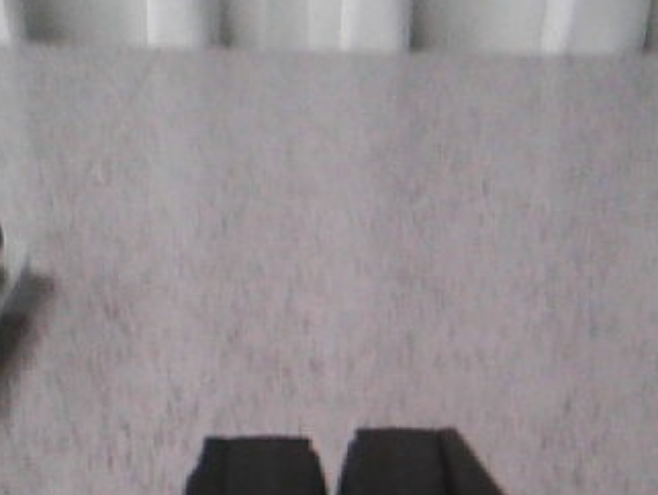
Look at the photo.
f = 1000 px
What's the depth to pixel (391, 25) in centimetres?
about 67.8 cm
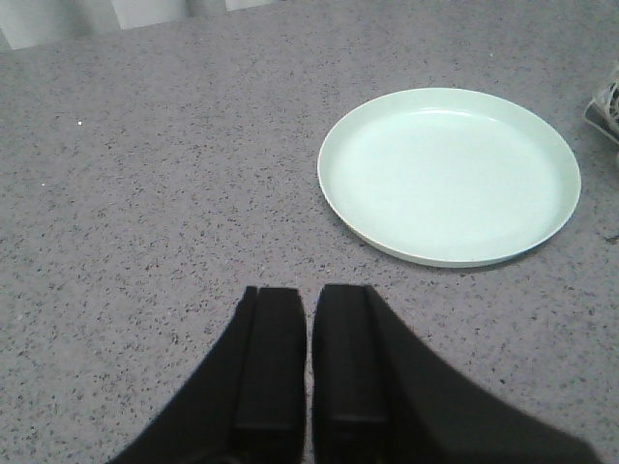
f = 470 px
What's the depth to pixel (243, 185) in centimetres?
about 37.8 cm
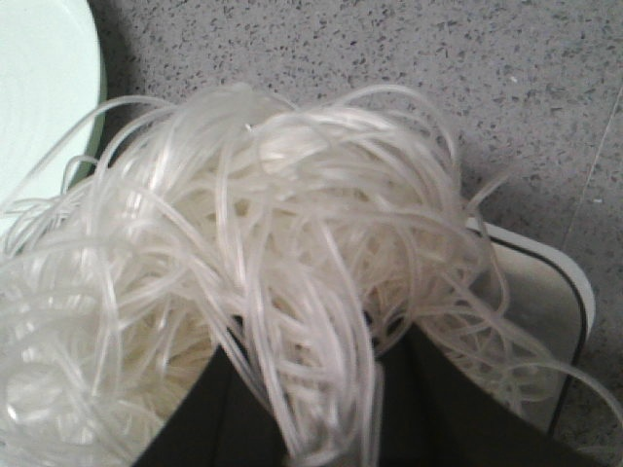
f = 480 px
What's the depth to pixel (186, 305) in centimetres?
about 11.3 cm
